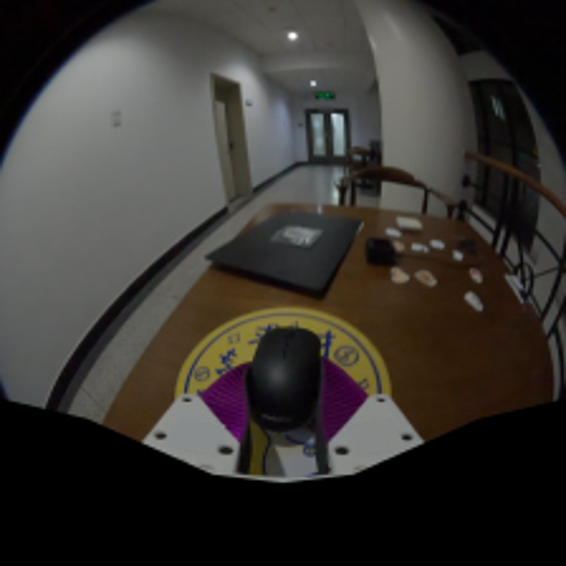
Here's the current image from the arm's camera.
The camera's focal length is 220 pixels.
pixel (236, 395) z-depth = 10 centimetres
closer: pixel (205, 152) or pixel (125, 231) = pixel (125, 231)
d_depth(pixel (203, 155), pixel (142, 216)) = 61 centimetres
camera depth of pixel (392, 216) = 56 centimetres
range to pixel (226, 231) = 253 centimetres
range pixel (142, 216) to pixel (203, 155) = 113 centimetres
